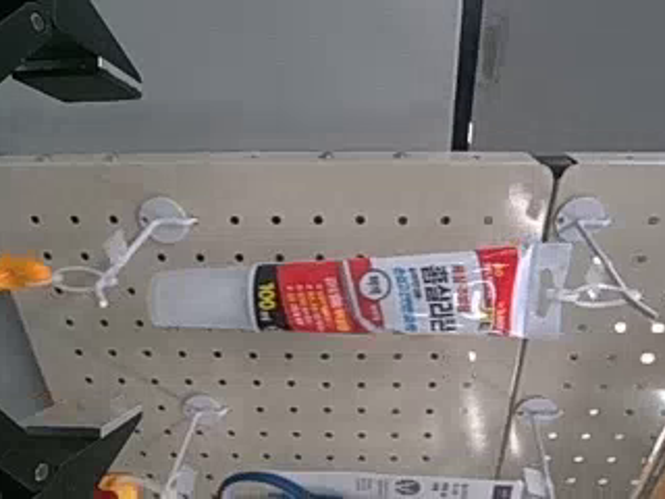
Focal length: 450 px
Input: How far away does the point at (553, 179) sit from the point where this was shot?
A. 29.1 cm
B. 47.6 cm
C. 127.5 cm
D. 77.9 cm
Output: A
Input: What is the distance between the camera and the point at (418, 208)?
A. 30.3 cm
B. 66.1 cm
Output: A
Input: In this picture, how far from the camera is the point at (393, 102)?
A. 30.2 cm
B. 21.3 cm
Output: A
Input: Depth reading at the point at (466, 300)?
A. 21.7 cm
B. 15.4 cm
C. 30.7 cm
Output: A
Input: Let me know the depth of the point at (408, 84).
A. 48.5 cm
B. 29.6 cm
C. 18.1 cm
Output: B
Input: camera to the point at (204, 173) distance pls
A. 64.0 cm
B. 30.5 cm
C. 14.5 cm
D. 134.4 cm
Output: B
